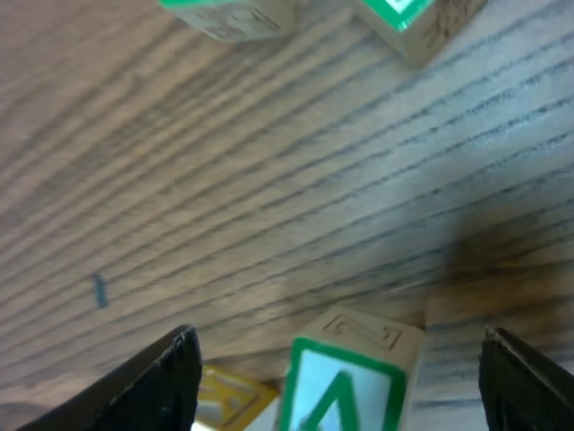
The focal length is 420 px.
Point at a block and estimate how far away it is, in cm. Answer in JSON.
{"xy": [355, 357], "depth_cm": 10.1}
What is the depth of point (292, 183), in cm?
14.0
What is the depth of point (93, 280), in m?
0.167
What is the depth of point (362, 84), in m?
0.133
